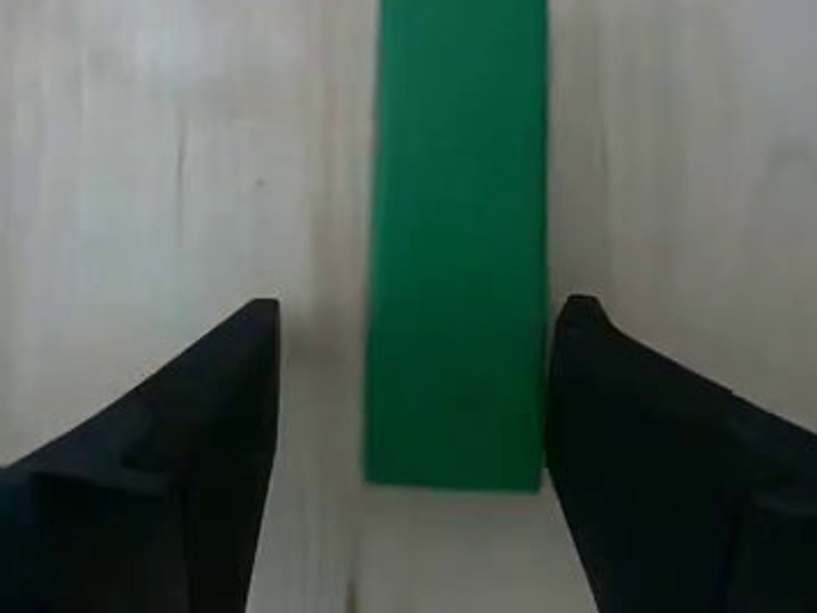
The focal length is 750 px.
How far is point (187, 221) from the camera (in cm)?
11.8
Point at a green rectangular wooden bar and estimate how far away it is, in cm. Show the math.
Position in the image: (460, 278)
Opposite edges: (373, 221), (545, 226)
Size in the image = sqrt((545 - 373)^2 + (226 - 221)^2) = 172 px
True size ≈ 2.3 cm
Distance from the camera = focal length * true size / size in the image = 750 * 2.3 / 172 = 10.0 cm
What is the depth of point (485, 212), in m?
0.099
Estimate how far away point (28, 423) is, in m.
0.114
